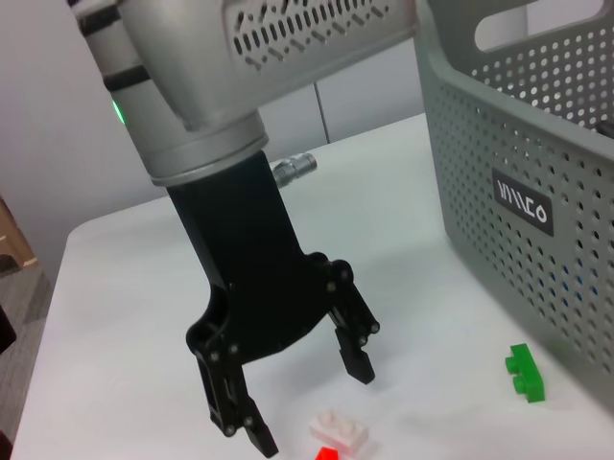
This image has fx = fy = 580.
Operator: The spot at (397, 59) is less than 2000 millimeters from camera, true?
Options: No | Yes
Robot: Yes
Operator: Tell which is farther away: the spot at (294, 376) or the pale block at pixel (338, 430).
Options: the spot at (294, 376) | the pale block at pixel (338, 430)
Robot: the spot at (294, 376)
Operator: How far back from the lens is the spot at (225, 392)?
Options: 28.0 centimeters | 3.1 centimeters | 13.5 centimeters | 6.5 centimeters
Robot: 28.0 centimeters
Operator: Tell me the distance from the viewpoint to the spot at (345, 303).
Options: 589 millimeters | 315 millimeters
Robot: 315 millimeters
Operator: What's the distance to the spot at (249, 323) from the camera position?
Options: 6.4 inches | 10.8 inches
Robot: 10.8 inches
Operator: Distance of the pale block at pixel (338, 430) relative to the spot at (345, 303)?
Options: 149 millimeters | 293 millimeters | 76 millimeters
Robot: 76 millimeters
